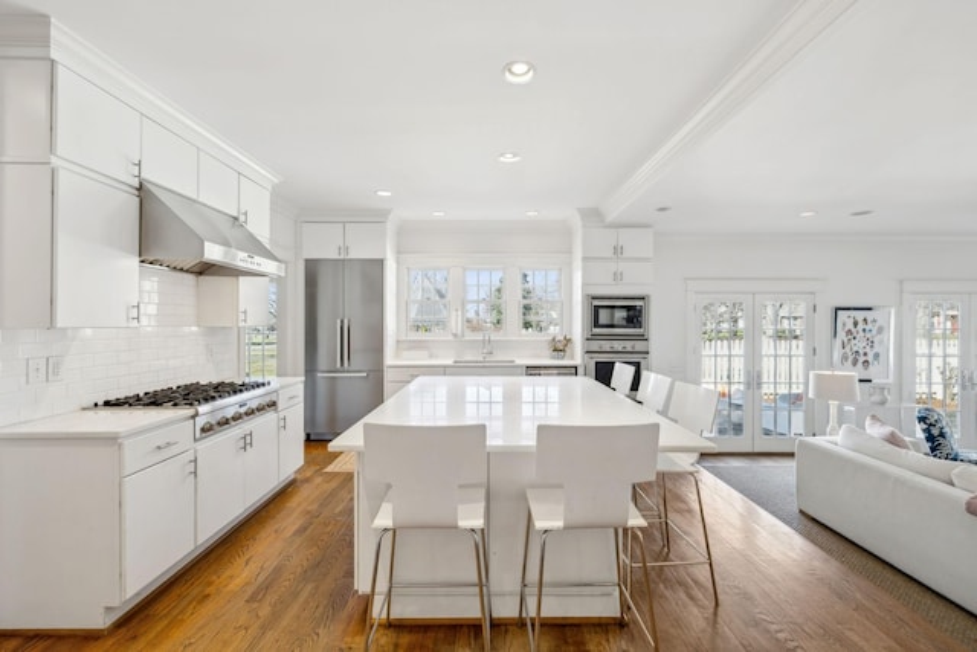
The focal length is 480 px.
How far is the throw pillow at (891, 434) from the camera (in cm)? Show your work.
Edges: (865, 418), (910, 450)
Physical size ≈ 34.8 cm
Apparent size = √((910 - 865)² + (450 - 418)²) = 55 px
Depth = focal length × physical size / apparent size = 480 × 34.8 / 55 = 303.7 cm
